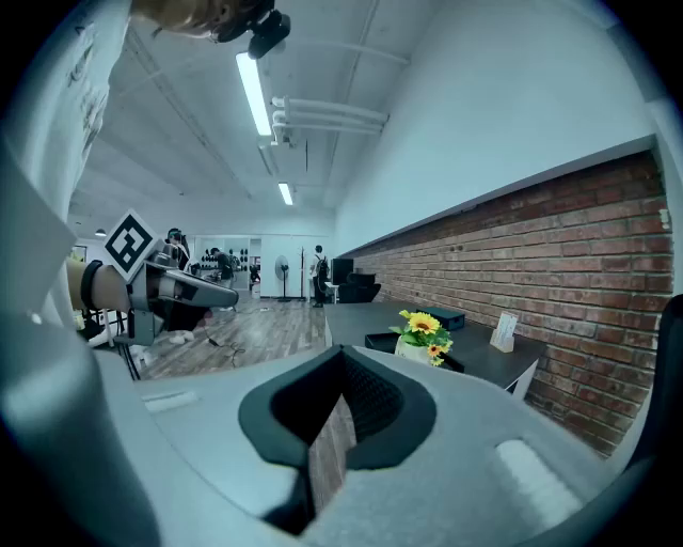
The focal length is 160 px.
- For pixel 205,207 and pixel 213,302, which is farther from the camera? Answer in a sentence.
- Pixel 205,207 sits farther back.
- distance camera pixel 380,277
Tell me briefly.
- 2.08 m.
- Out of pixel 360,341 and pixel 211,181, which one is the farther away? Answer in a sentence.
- Pixel 211,181 is further away.
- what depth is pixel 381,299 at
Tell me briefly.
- Close to 2.02 m.
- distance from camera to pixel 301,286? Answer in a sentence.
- That's 4.69 m.
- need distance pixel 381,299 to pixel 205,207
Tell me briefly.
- About 5.32 m apart.
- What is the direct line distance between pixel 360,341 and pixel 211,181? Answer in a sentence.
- My estimate is 4.97 m.
